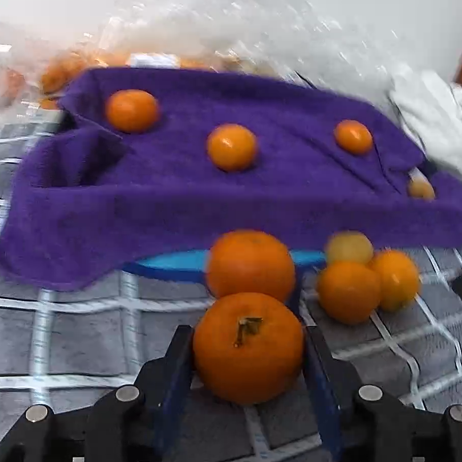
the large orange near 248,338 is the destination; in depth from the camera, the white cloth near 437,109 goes closer
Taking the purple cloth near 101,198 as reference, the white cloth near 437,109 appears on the right side in the photo.
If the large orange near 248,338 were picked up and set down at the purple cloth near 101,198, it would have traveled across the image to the left.
